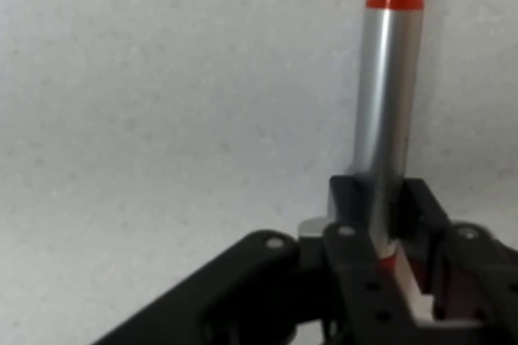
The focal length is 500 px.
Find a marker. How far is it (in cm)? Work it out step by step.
Position in the image: (390, 85)
Edges: (357, 110), (411, 115)
Span in pixels = sqrt((411 - 357)**2 + (115 - 110)**2) = 54 px
Real span ~ 1.7 cm
Depth = focal length * real span / span in pixels = 500 * 1.7 / 54 = 15.7 cm
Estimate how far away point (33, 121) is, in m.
0.17
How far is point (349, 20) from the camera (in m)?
0.15
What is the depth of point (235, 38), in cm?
15.7
